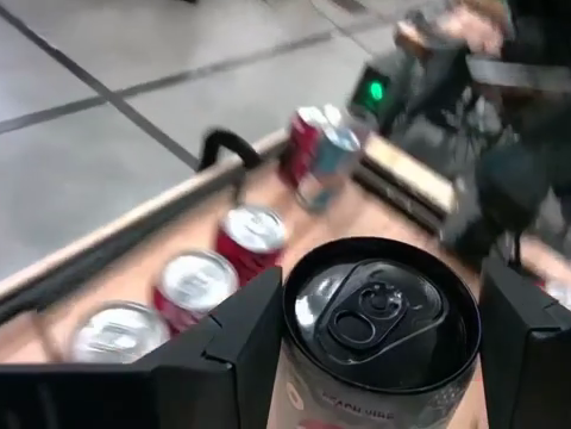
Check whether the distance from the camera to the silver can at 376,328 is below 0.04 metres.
No
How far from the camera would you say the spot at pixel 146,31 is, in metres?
It's roughly 2.683 metres from the lens.
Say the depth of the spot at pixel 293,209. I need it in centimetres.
Its depth is about 61.6 centimetres.
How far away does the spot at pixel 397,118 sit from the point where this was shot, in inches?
Estimated at 88.5 inches.
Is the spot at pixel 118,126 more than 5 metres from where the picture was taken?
No
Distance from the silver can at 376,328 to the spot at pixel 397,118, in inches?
They're about 91.8 inches apart.
